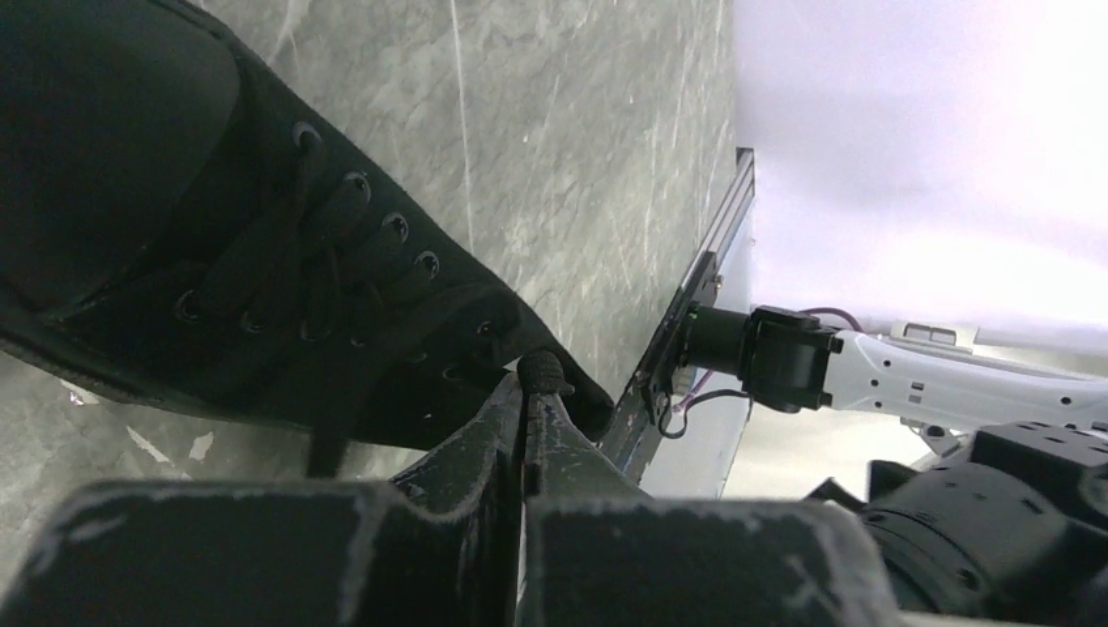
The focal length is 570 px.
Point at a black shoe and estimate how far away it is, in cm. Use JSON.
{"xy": [241, 286], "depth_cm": 13.0}
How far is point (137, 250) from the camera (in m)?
0.114
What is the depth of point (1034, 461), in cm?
20.8
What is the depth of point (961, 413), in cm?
41.9
